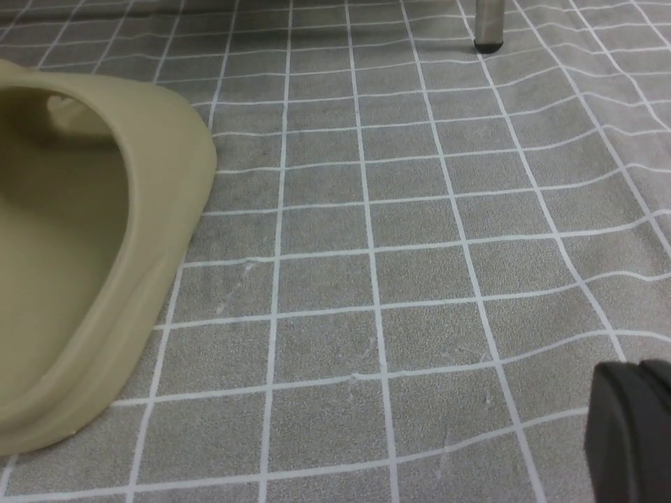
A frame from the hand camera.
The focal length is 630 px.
Camera-to-point (x=131, y=416) range? It's about 0.263 m away.
Depth to point (x=504, y=144), please. 0.389 m from the camera.
From this vantage point, how far off is point (x=493, y=361)? It's 0.269 m away.
how far is point (x=131, y=416) from point (x=138, y=133) in real life The distance is about 0.132 m.
